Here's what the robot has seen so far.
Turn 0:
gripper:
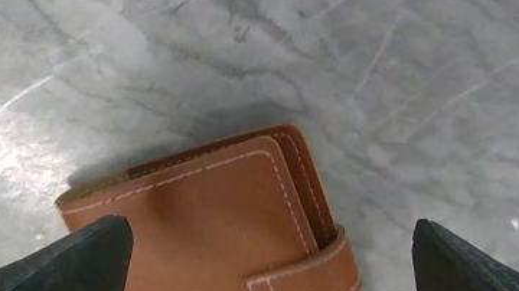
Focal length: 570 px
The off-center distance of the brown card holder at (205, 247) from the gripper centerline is 0.028 m to the left.
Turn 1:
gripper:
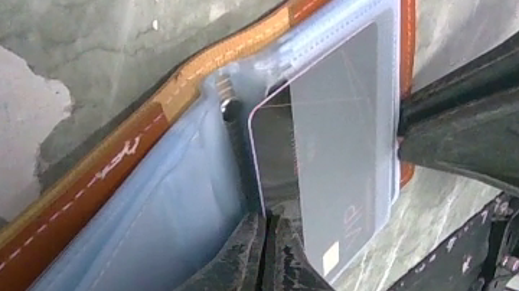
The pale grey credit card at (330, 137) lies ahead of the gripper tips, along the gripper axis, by 0.026 m.
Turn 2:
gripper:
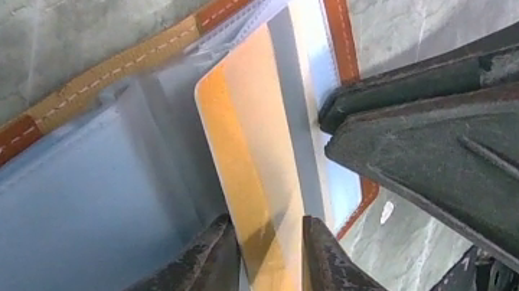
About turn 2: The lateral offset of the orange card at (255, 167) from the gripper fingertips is 0.011 m to the left.
